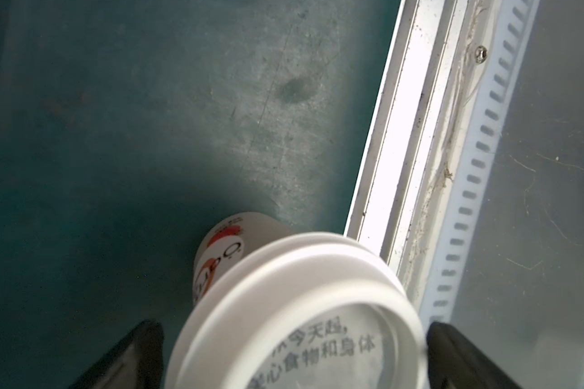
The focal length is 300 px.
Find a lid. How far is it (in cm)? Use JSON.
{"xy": [310, 297], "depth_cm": 6.5}
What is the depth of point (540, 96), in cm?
23.5
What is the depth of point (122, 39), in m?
0.11
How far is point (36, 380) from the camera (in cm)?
11.2
